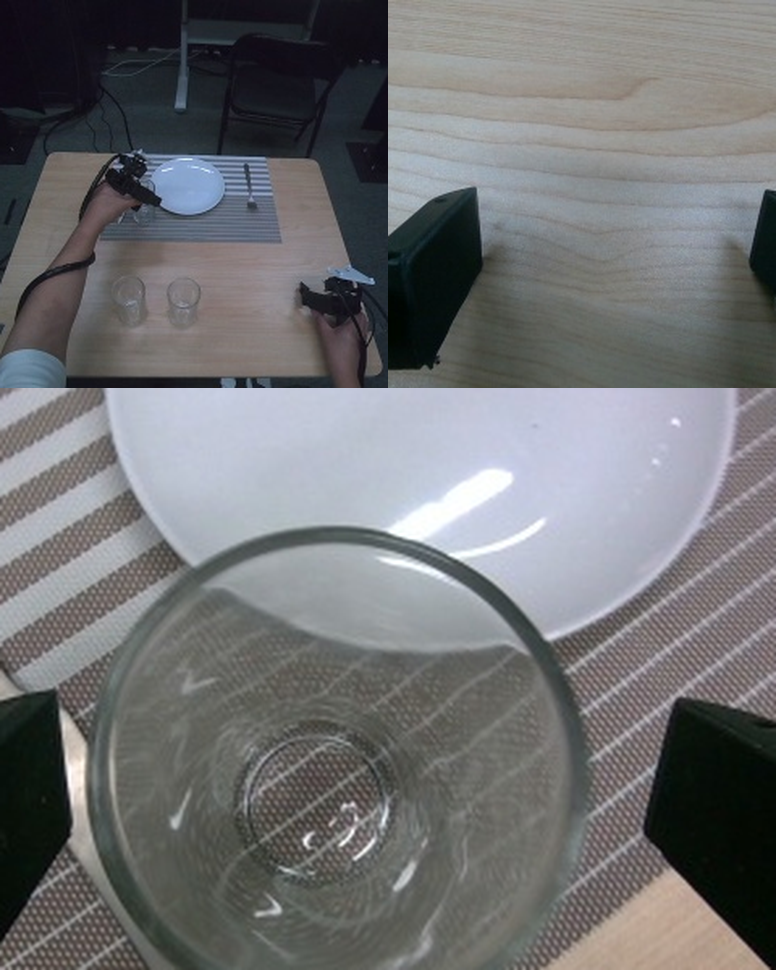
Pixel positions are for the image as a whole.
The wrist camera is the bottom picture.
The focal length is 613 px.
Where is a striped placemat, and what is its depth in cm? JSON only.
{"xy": [692, 627], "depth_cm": 19.2}
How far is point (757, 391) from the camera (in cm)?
21.0
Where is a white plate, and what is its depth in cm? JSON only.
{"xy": [423, 457], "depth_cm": 20.0}
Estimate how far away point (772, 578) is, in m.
0.195
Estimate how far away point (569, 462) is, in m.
0.197
